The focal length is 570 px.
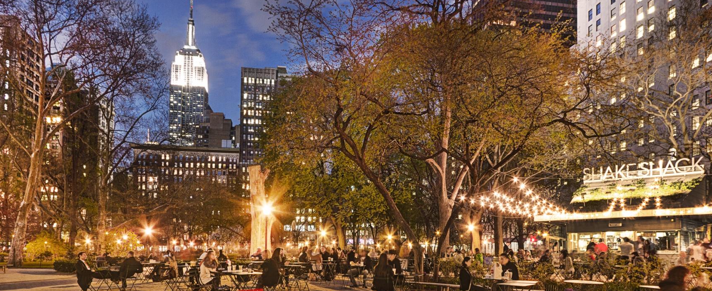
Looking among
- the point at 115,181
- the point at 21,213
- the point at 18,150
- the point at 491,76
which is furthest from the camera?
the point at 115,181

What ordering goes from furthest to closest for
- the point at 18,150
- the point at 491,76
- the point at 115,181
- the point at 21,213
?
the point at 115,181 > the point at 18,150 > the point at 21,213 > the point at 491,76

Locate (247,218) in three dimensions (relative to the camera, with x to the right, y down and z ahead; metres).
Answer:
(-9.53, 6.38, 50.08)

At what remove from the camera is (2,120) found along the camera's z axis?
3573 centimetres

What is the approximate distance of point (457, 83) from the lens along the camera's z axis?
16.4 m

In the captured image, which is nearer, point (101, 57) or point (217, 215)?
point (101, 57)

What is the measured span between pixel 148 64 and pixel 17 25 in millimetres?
6546

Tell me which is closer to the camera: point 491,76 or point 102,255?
point 491,76

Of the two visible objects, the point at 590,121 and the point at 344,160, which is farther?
the point at 344,160

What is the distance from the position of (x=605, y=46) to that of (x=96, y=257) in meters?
57.0

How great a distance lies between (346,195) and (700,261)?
21.2 meters

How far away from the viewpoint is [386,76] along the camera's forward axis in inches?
734

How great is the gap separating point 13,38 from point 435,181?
23350mm

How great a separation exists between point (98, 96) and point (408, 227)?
22652 mm

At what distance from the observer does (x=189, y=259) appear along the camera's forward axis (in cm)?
3043

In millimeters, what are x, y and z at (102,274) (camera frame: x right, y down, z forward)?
(-8010, 4093, 18137)

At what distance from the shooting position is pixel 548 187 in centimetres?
4869

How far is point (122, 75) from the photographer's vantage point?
3122 centimetres

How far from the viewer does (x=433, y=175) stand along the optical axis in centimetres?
3568

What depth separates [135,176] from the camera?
5123 centimetres

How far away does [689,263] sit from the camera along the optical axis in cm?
1531

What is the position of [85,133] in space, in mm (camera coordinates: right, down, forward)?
(-18096, -801, 38240)

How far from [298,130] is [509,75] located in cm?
690
